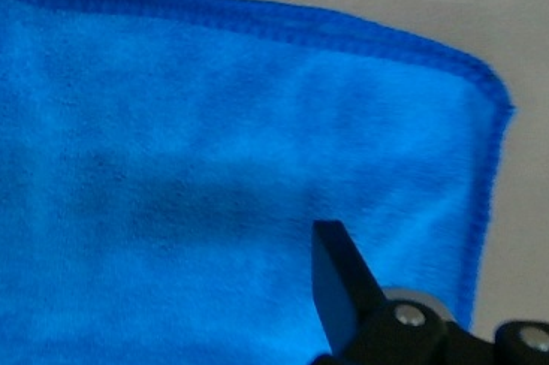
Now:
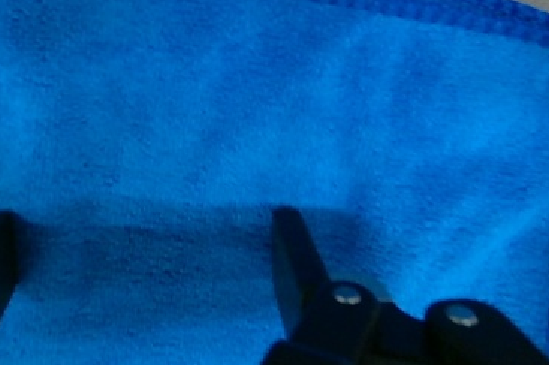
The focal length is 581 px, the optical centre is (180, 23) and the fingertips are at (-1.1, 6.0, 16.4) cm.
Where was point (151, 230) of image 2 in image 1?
[151, 215]
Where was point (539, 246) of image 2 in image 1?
[453, 227]
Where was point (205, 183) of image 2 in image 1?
[193, 178]
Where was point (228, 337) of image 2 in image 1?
[211, 298]
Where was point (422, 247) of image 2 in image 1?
[360, 228]
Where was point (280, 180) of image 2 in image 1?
[251, 176]
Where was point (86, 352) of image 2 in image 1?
[100, 309]
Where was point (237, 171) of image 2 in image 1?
[217, 169]
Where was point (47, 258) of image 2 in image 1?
[70, 235]
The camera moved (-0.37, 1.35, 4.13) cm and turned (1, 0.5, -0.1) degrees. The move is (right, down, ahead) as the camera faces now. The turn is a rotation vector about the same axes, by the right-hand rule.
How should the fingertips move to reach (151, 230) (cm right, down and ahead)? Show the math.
Match in image 1: (151, 215)
Lens distortion: small
With the camera's turn undone = (151, 215) rotated by (-1, -0.5, 0.1) degrees = (145, 226)
Parallax in x = 145 − 151 = -6 px, too small to triangulate
Estimated depth ≈ 14.7 cm
Right of the camera = (x − centre x) × depth / focal length = (151 − 180) × 14.7 / 581 = -0.7 cm
Down from the camera = (y − centre y) × depth / focal length = (230 − 23) × 14.7 / 581 = 5.2 cm
Offset = (right, down, depth) − fingertips = (-0.7, 5.2, 14.7) − (-1.1, 6.0, 16.4) = (0.4, -0.8, -1.7) cm
Between the fingers? yes
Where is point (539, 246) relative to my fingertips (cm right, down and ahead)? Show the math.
Match in image 1: (453, 227)
Lens distortion: small
With the camera's turn undone = (453, 227) rotated by (-1, -0.5, 0.1) degrees = (448, 238)
Parallax in x = 448 − 539 = -91 px
Pixels from centre = 448 − 180 = 268 px
Depth = (focal length × move right − pixels from centre × move ahead) / parallax = (581 × (-0.37) − 268 × 4.13) / (-91) = (-214.97 − 1106.84) / (-91) = -1321.81 / (-91) = 14.5 cm
Right of the camera = (x − centre x) × depth / focal length = (539 − 180) × 14.5 / 581 = 9.0 cm
Down from the camera = (y − centre y) × depth / focal length = (246 − 23) × 14.5 / 581 = 5.6 cm
Offset = (right, down, depth) − fingertips = (9.0, 5.6, 14.5) − (-1.1, 6.0, 16.4) = (10.1, -0.4, -1.9) cm
Between the fingers? no
